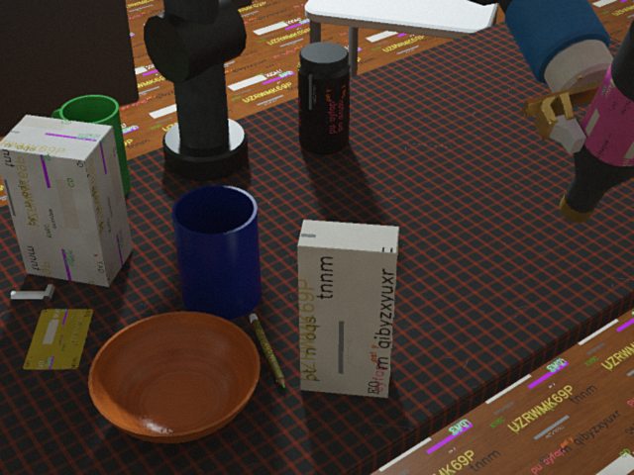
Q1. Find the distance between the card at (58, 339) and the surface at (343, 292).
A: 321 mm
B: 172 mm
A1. A

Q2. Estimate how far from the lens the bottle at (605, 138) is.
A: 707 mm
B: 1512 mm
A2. A

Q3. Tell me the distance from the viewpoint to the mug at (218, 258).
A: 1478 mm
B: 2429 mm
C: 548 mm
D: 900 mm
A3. D

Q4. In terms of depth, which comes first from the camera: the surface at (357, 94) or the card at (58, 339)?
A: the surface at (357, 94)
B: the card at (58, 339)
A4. B

